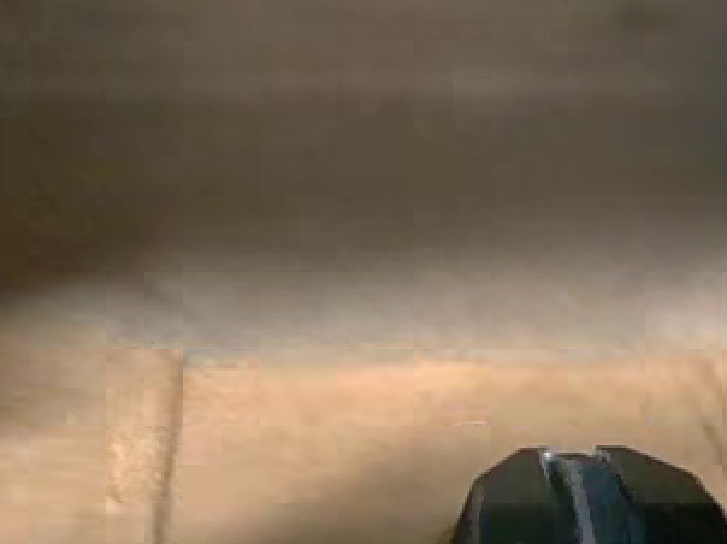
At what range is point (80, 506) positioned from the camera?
4.13 inches

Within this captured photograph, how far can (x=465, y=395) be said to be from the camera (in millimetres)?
130

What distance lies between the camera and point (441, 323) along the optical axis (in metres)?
0.138

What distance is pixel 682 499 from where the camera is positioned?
7.5 centimetres

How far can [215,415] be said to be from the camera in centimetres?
12.1

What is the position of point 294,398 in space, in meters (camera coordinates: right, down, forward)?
(-0.009, 0.017, 0.126)

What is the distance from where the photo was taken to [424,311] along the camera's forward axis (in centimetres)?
13.9

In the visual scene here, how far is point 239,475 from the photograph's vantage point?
0.113 meters

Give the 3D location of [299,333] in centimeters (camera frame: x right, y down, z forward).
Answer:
(-0.9, 0.9, 13.3)

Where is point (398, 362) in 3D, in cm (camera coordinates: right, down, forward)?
(0.5, 1.3, 13.4)

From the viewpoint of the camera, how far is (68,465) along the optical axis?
0.359ft

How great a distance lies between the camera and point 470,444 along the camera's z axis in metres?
0.121
